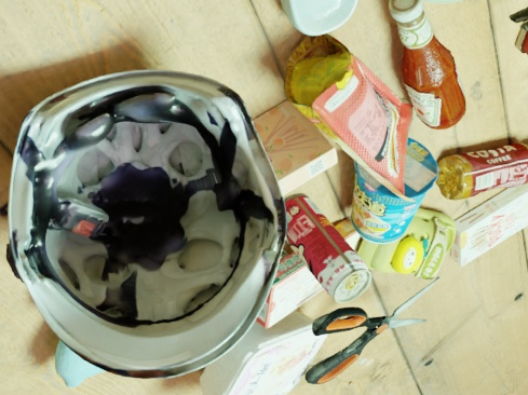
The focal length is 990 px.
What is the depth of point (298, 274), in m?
1.186
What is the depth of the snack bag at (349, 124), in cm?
103.5
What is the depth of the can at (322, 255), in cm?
111.7
